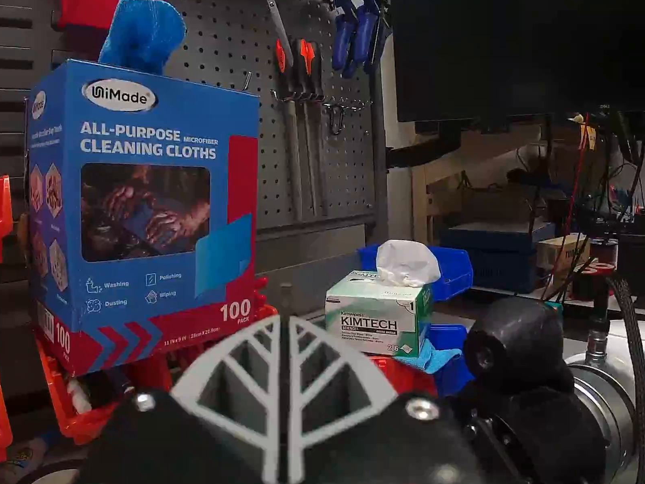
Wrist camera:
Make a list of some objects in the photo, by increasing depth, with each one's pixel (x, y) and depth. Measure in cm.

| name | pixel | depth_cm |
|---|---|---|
| Kimtech wipes box | [141, 188] | 30.7 |
| red plastic bin | [152, 372] | 36.1 |
| blue plastic bin | [450, 378] | 44.7 |
| red plastic bin | [404, 377] | 46.0 |
| Kimtech wipes box | [377, 317] | 48.0 |
| blue plastic bin | [456, 277] | 67.2 |

